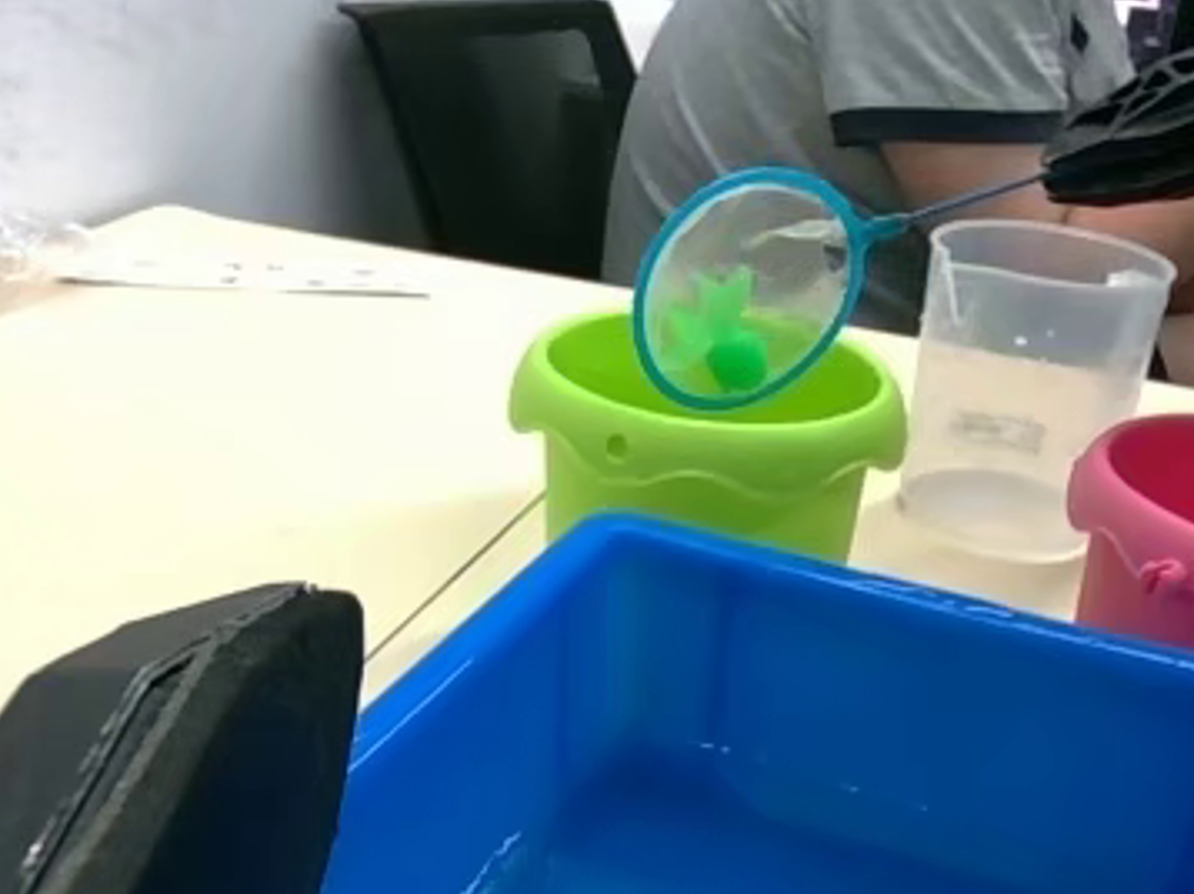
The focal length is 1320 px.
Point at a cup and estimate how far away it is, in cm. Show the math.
Location: (1038, 311)
Edges: (920, 373), (1130, 408)
Size in pixels = sqrt((1130 - 920)^2 + (408 - 373)^2) = 213 px
Physical size: about 8.4 cm
Depth = focal length * physical size / size in pixels = 1320 * 8.4 / 213 = 52.1 cm
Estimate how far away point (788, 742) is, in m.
0.309
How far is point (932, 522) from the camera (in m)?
0.536
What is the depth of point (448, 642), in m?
0.268
